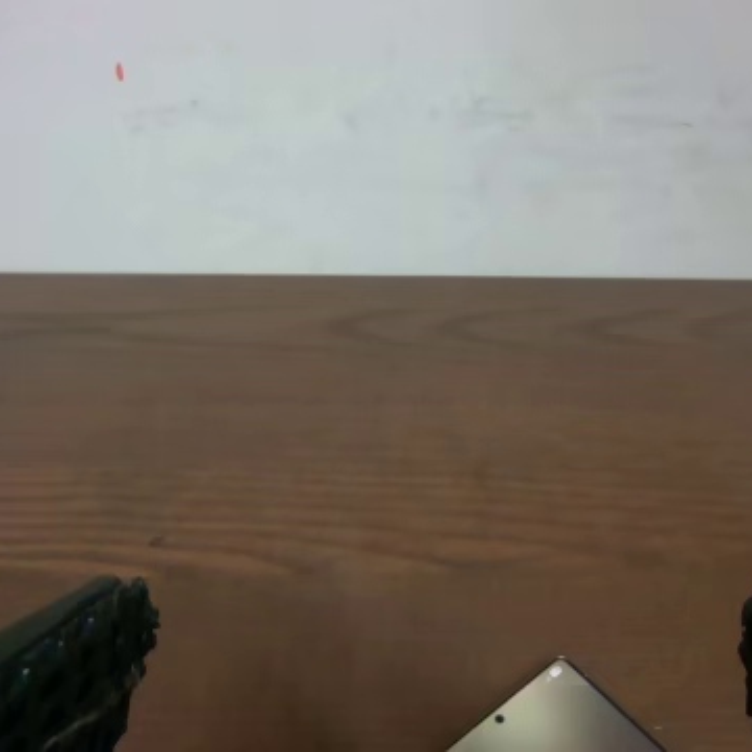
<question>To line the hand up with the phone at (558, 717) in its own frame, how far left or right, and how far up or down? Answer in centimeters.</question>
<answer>Move the gripper 4.1 centimeters right and 15.3 centimeters down.</answer>
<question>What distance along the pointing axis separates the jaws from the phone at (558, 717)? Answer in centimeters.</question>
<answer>About 10.0 centimeters along the axis.</answer>
